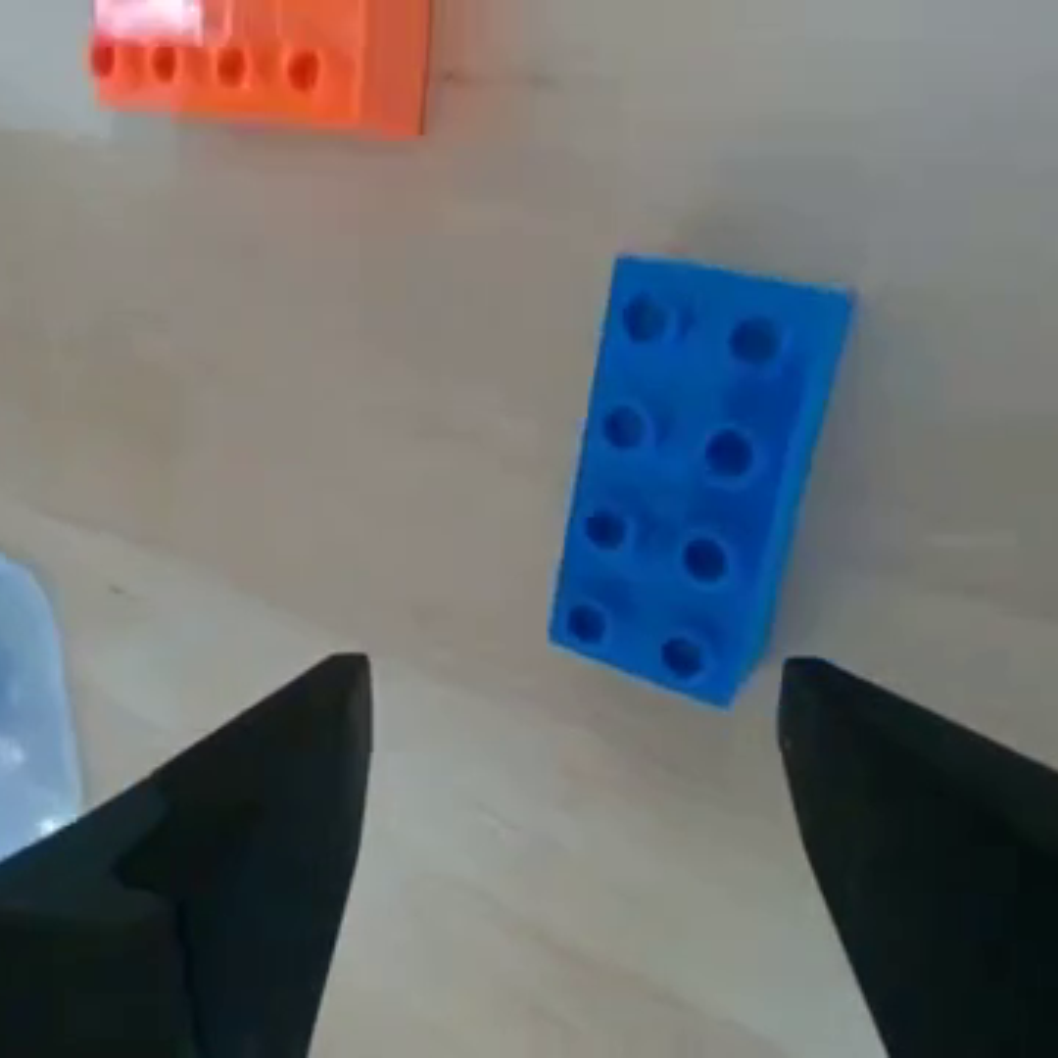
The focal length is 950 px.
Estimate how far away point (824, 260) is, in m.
0.142
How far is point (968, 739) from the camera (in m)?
0.079
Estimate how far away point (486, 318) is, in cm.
17.3
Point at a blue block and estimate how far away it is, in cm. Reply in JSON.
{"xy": [703, 477], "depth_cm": 14.0}
